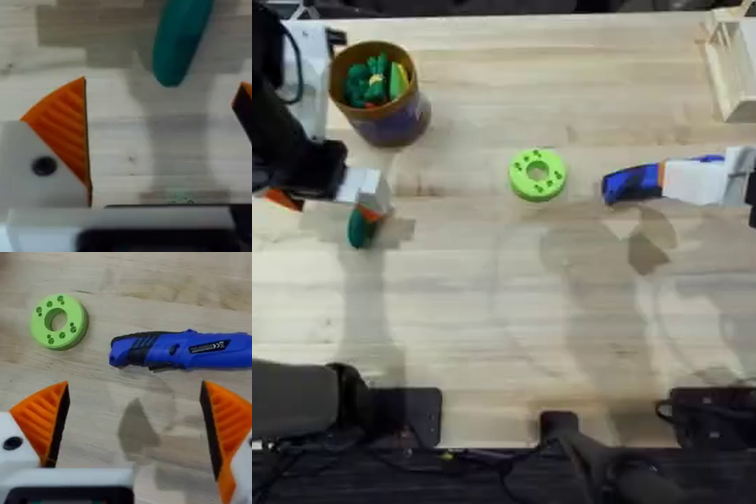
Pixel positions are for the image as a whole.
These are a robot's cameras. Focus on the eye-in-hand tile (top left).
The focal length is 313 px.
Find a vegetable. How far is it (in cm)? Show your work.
Pixel: (183, 24)
Endpoints: (160, 16), (202, 33)
Apparent size = sqrt((202 - 160)^2 + (33 - 16)^2) = 45 px
Actual size ≈ 3.0 cm
Depth = focal length * actual size / apparent size = 313 * 3.0 / 45 = 20.9 cm
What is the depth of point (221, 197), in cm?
31.8
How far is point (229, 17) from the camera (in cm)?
22.8
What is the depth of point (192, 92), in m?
0.259
